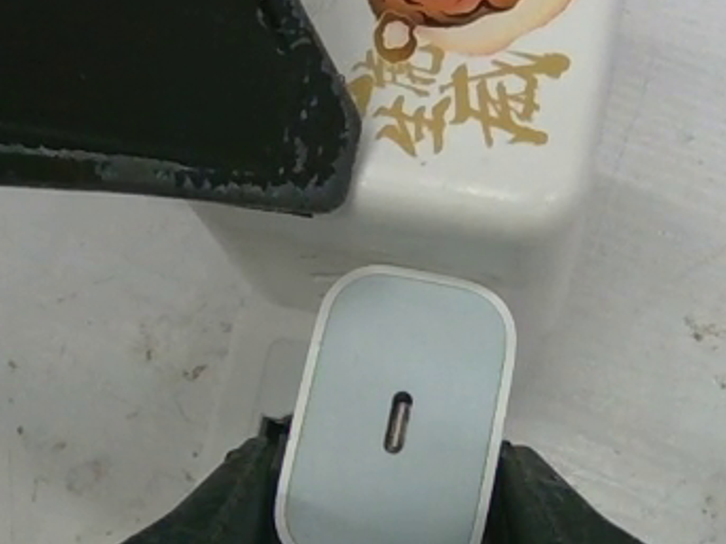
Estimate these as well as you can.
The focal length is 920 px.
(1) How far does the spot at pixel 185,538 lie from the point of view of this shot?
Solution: 9.8 cm from the camera.
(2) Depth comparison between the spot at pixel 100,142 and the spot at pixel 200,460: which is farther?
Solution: the spot at pixel 200,460
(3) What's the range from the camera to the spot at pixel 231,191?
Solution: Close to 10.1 cm.
